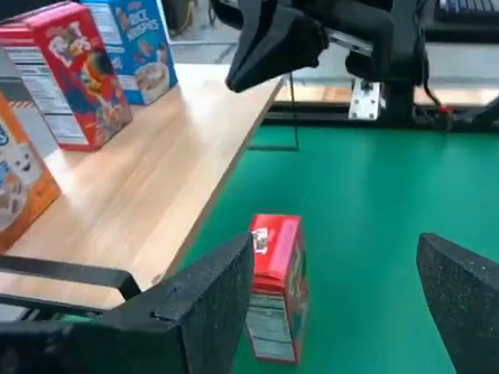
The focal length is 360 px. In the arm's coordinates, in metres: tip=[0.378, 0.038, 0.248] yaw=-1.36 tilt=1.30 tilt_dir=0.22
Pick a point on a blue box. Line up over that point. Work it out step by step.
Blue box: at (122, 6)
Going straight down, the gripper lands: below the picture
Gap right in the picture ≈ -0.201 m
Gap up in the picture ≈ 0.346 m
Picture right, in the arm's axes = (cos(yaw), sin(yaw)) = (cos(-1.36), sin(-1.36)) = (0.209, -0.978)
Picture up, in the arm's axes = (-sin(yaw), cos(yaw)) = (0.978, 0.209)
Move = gap right * picture right + gap up * picture up = -0.201 * (0.209, -0.978) + 0.346 * (0.978, 0.209) = (0.296, 0.269) m
Goal = tip + move = (0.378, 0.038) + (0.296, 0.269) = (0.674, 0.307) m
Distance to move = sqrt(0.296^2 + 0.269^2) = 0.400 m
Lined up already (within 0.02 m)? 0.400 >= 0.02, so no
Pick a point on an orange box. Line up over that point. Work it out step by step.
Orange box: at (0, 188)
Going straight down, the gripper lands: below the picture
Gap right in the picture ≈ -0.232 m
Gap up in the picture ≈ 0.130 m
Picture right, in the arm's axes = (cos(yaw), sin(yaw)) = (cos(-1.36), sin(-1.36)) = (0.209, -0.978)
Picture up, in the arm's axes = (-sin(yaw), cos(yaw)) = (0.978, 0.209)
Move = gap right * picture right + gap up * picture up = -0.232 * (0.209, -0.978) + 0.130 * (0.978, 0.209) = (0.079, 0.254) m
Goal = tip + move = (0.378, 0.038) + (0.079, 0.254) = (0.457, 0.292) m
Distance to move = sqrt(0.079^2 + 0.254^2) = 0.266 m
Lined up already (within 0.02 m)? 0.266 >= 0.02, so no
